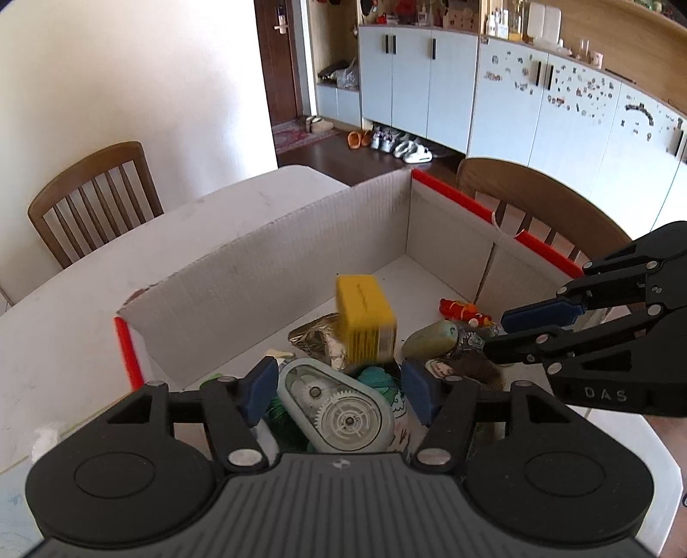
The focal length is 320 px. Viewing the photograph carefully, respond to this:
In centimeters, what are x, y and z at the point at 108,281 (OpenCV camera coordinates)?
(-32.1, -0.7, 36.2)

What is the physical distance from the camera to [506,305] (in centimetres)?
26.4

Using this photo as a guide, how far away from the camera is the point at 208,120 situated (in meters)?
0.994

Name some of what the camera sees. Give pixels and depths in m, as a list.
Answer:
- cardboard box (266,265): 0.248 m
- white table (63,300): 0.341 m
- pale gear toy (338,408): 0.182 m

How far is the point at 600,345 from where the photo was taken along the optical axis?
0.344 ft

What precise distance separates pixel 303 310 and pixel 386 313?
0.117 meters

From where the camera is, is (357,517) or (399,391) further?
(399,391)

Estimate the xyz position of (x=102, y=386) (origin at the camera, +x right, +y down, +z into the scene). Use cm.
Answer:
(-24.8, 10.4, 25.6)

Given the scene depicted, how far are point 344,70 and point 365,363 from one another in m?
2.799

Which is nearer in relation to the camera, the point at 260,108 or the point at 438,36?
the point at 260,108

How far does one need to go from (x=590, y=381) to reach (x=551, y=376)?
0.021 metres

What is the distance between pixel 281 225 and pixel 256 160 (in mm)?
1142

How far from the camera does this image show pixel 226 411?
0.081 meters

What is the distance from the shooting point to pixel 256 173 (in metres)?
1.266

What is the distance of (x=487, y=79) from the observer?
139.2 cm

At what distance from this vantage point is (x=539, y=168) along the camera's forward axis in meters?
1.462

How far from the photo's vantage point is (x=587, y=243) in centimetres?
40.3

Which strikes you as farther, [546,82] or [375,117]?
[375,117]
